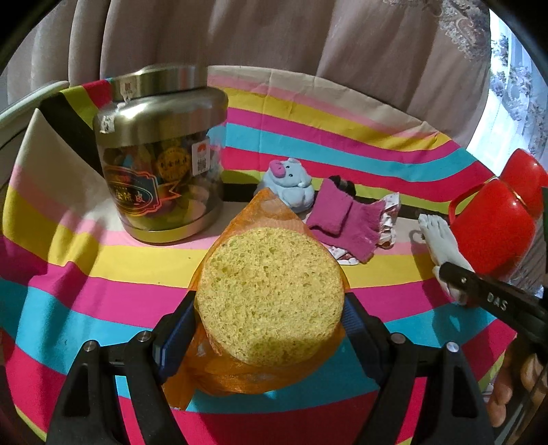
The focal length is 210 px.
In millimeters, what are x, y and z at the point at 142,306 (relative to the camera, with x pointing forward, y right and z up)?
(154, -112, -62)

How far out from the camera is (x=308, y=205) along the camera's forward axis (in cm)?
26.5

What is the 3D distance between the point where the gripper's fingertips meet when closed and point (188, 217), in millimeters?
117

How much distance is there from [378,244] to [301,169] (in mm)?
157

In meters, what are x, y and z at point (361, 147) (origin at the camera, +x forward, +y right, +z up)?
(0.463, 0.226, 0.221)

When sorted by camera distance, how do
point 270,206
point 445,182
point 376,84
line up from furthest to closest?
point 445,182 > point 376,84 > point 270,206

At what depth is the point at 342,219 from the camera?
236 mm

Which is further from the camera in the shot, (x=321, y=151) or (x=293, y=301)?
(x=321, y=151)

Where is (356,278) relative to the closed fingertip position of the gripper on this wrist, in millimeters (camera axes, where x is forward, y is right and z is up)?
(83, 93, -11)

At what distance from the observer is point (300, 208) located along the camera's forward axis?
10.13 inches

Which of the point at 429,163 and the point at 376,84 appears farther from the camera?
the point at 429,163

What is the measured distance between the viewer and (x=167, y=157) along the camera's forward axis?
0.143 metres

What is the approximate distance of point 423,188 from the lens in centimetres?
43.1

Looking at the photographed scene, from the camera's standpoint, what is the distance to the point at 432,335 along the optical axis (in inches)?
6.61

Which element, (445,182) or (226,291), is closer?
(226,291)

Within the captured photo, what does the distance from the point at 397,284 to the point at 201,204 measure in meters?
0.236

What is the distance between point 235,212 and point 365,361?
22.0cm

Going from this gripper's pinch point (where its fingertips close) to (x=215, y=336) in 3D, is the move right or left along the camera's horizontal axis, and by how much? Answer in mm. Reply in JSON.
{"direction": "left", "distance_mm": 26}

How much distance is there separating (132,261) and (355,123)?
527 millimetres

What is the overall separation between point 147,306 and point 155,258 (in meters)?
0.053

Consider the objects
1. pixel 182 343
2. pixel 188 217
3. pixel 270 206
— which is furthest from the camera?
pixel 188 217

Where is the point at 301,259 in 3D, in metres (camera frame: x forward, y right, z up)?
(0.109, 0.016, -0.012)

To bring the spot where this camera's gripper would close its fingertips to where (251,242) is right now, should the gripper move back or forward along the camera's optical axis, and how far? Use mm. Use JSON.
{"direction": "back", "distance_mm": 19}

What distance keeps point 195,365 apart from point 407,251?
0.961 ft

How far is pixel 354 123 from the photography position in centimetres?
43.7

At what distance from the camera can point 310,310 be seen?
0.097 m

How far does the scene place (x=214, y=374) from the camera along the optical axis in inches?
3.65
